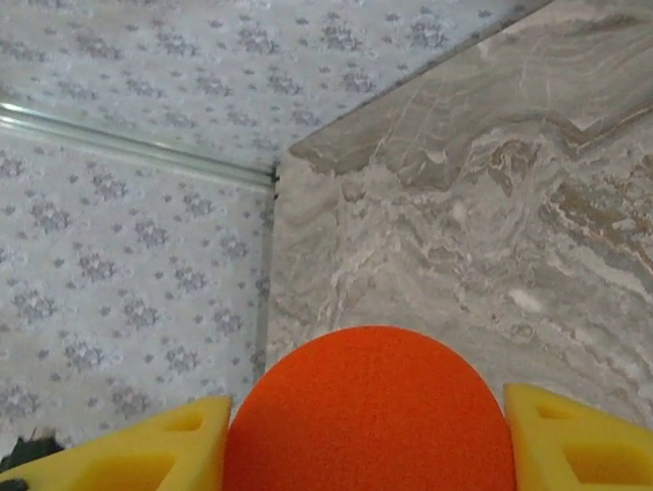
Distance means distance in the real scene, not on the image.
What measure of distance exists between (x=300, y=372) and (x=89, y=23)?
546mm

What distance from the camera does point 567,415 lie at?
79mm

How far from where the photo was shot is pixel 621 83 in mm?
371

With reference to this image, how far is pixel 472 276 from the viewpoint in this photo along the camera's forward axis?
466mm

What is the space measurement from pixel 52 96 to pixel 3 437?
1.361 feet

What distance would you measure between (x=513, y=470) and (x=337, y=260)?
1.865 feet

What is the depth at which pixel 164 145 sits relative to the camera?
0.795m

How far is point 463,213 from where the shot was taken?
486 millimetres

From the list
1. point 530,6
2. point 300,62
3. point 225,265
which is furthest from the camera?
point 225,265

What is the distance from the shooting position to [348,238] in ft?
2.089

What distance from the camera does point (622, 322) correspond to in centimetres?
34.8

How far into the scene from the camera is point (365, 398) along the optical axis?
0.294 feet

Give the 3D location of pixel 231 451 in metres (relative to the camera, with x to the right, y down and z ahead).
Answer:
(-0.016, 0.035, 0.092)

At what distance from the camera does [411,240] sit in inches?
21.32

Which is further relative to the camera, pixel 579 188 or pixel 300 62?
pixel 300 62

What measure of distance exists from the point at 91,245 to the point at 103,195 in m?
0.073

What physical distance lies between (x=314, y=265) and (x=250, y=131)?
0.219 metres

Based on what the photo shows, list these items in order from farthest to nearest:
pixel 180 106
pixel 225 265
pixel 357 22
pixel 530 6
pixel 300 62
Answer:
pixel 225 265 → pixel 180 106 → pixel 300 62 → pixel 357 22 → pixel 530 6

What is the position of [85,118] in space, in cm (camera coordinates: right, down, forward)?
(-32.8, -17.4, 73.1)

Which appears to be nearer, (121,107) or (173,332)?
(121,107)

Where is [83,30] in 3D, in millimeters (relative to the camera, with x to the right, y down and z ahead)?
(-247, -219, 539)

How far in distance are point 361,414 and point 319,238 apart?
604mm

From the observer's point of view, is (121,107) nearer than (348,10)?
No
